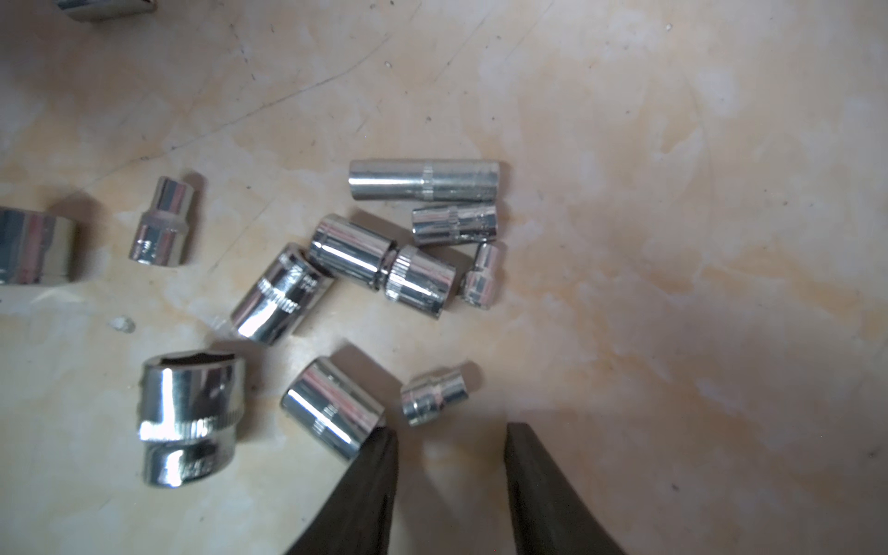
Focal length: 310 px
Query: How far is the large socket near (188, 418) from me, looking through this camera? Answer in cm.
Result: I'd say 8.3 cm.
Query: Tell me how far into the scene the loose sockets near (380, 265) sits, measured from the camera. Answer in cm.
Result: 9.2 cm.
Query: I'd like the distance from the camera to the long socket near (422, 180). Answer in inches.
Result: Depth: 3.8 in.
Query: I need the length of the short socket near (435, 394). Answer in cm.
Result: Around 2.1 cm long.
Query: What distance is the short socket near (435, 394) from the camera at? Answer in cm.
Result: I'd say 9.6 cm.
